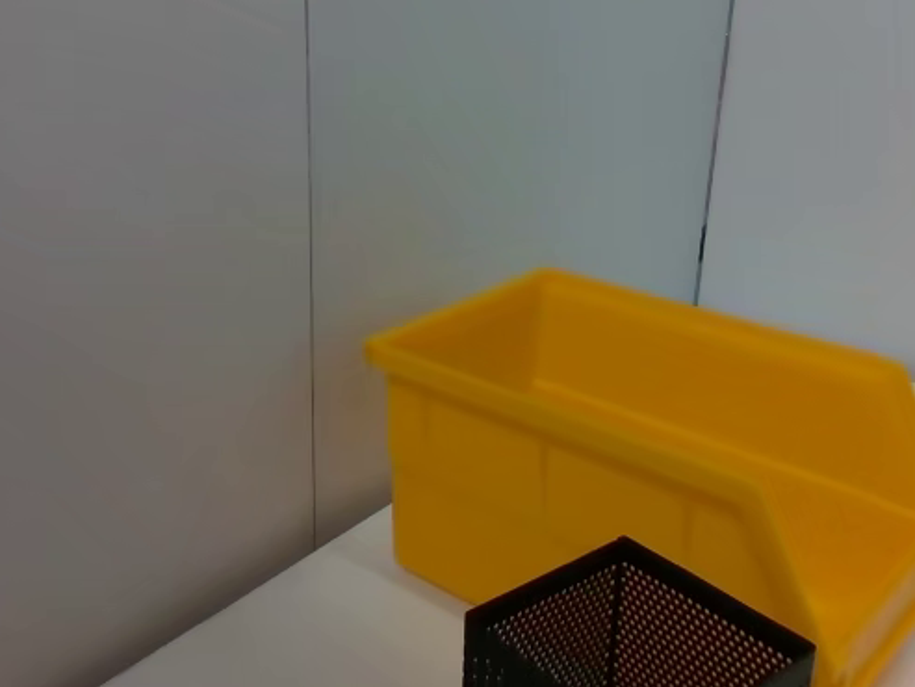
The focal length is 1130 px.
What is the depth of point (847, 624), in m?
0.407
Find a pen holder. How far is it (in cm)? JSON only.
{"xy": [635, 669], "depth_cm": 37.6}
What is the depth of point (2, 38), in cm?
38.1
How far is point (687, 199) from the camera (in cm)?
80.9
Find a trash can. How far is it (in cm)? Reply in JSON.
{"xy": [682, 466], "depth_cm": 40.2}
